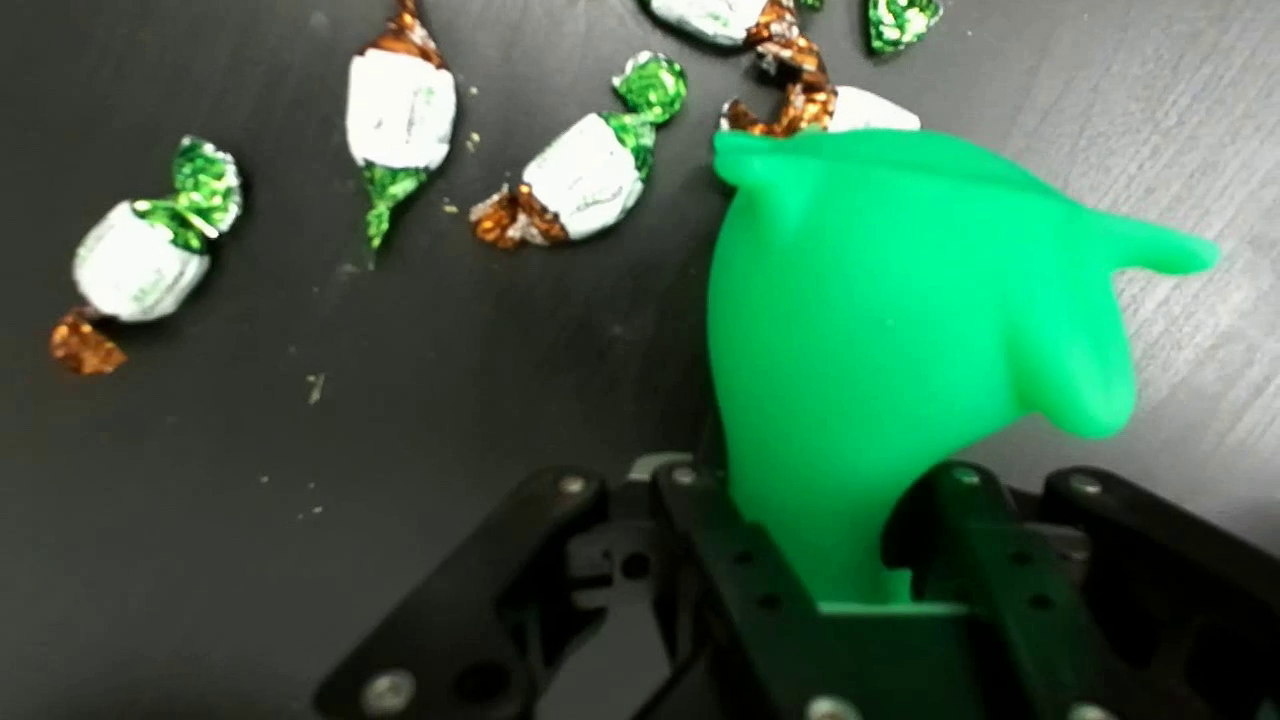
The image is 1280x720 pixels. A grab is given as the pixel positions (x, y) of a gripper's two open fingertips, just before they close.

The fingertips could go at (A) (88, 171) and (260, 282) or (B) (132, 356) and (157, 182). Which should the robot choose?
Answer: A

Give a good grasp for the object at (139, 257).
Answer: [[36, 129], [297, 342]]

